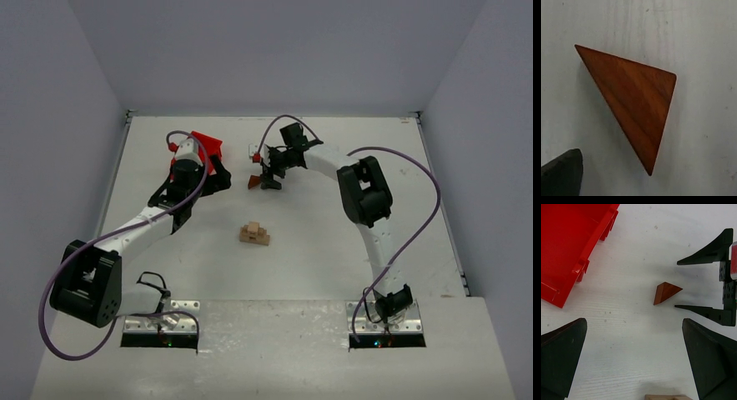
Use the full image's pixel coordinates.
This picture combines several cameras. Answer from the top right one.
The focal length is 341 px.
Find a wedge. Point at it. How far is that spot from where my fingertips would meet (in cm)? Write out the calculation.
Where the fingertips would meet: pixel (676, 149), depth: about 14.9 cm
Wedge: pixel (630, 98), depth: about 13.5 cm
Forward = object depth - fingertip depth = 13.5 - 14.9 = -1.4 cm
Right of the fingertips: about -1.8 cm
Down from the fingertips: about -2.2 cm
Straight-line distance = sqrt(forward^2 + right^2 + down^2) = sqrt((-1.4)^2 + (-1.8)^2 + (-2.2)^2) = 3.2 cm
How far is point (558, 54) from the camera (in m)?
0.16
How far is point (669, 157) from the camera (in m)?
0.17
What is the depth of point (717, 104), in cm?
17.1
